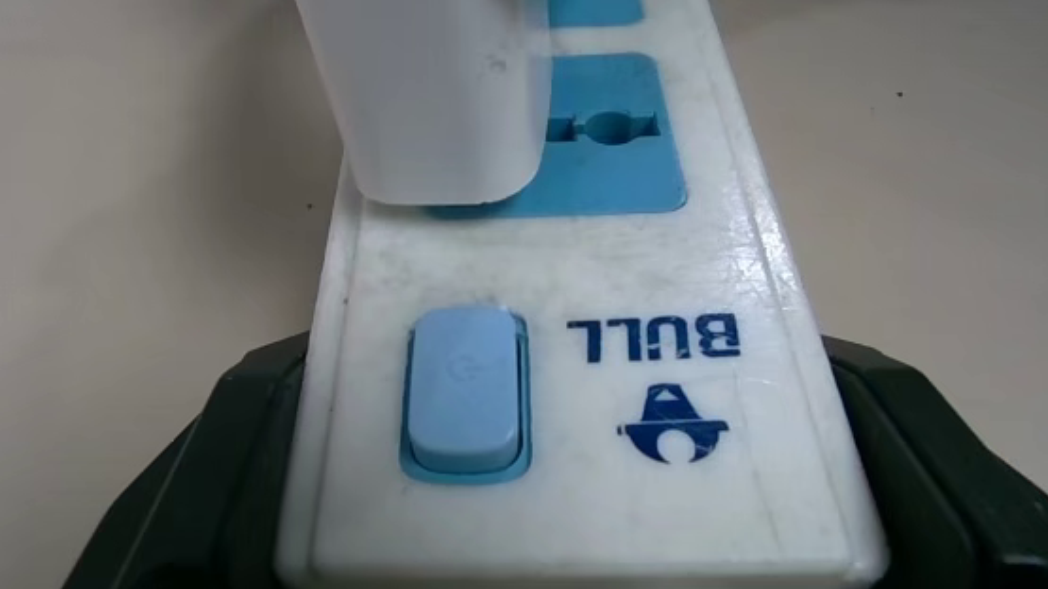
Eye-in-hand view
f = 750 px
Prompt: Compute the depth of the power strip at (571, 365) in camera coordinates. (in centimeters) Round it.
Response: 8 centimeters

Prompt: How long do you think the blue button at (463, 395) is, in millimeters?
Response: 18 millimeters

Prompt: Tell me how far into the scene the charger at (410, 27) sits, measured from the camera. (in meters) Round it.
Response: 0.07 meters

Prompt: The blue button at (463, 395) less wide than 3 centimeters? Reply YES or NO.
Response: YES

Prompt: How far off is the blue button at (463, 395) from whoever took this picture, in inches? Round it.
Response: 3 inches

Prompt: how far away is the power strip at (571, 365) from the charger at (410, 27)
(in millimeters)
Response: 37 millimeters

